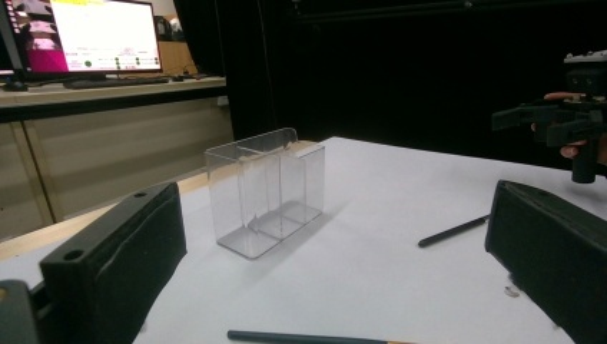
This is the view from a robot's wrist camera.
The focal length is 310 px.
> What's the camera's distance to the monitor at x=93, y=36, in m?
1.501
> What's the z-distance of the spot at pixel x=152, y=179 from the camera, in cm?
161.7
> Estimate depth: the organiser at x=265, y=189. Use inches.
11.4
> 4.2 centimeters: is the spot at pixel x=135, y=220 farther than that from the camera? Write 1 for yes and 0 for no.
1
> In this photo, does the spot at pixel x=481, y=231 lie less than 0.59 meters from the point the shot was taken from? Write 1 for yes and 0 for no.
1
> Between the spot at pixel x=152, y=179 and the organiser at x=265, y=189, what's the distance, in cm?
152.7
